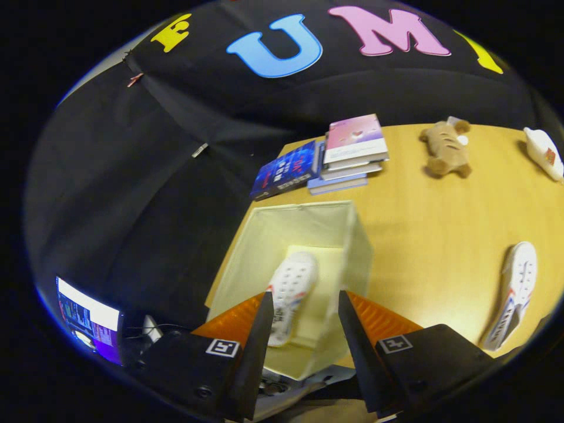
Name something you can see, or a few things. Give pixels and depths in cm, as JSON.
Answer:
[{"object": "open storage box", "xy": [254, 235], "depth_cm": 34.5}, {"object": "worktop", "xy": [430, 235], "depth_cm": 29.2}]

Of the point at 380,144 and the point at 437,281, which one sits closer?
the point at 437,281

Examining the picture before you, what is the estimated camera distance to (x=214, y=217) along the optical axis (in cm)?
94.9

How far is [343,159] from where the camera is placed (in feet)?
1.378

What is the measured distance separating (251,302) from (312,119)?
78.6cm

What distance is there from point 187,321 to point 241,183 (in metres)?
0.911

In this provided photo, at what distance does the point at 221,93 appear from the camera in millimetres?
672

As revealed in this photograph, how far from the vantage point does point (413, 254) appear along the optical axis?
0.294 meters

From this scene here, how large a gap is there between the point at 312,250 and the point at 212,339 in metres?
0.360

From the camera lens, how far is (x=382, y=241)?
0.349 m

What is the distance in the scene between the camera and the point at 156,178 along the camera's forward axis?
0.746 m

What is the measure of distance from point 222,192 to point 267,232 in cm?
70.3

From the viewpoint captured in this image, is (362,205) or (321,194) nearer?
(362,205)

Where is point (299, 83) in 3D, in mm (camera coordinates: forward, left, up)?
(559, -45, 545)

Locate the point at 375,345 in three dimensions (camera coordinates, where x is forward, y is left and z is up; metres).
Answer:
(0.061, -0.041, -0.073)

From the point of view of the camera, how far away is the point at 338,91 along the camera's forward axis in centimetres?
54.7

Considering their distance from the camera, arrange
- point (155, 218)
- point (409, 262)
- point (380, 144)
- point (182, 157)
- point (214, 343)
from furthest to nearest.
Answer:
point (182, 157)
point (155, 218)
point (380, 144)
point (409, 262)
point (214, 343)

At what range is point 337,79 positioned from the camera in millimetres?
496
